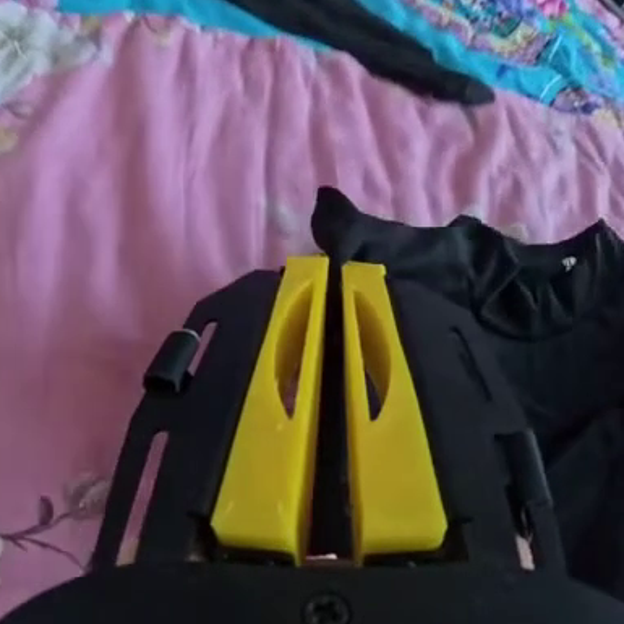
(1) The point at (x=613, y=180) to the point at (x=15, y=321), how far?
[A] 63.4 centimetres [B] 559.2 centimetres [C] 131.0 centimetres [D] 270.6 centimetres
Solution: A
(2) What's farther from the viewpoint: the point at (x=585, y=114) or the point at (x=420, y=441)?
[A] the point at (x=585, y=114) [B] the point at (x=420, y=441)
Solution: A
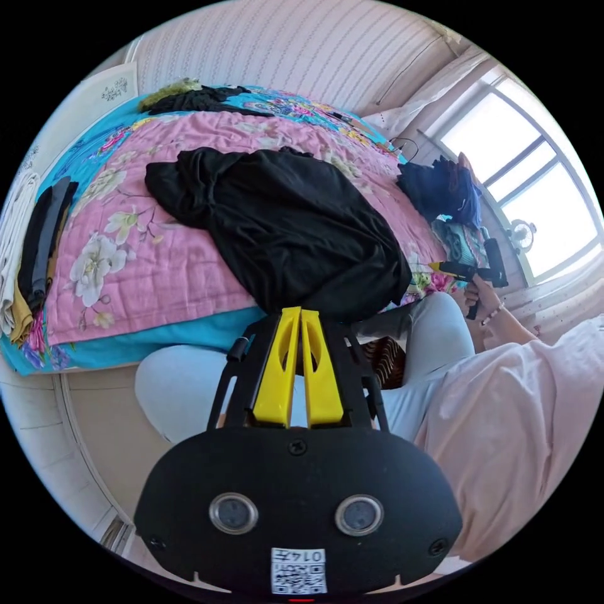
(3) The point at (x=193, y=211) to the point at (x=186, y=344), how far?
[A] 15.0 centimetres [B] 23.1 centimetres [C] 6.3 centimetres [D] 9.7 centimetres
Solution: B
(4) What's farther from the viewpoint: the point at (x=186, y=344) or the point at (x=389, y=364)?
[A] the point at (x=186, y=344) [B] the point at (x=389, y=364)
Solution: B
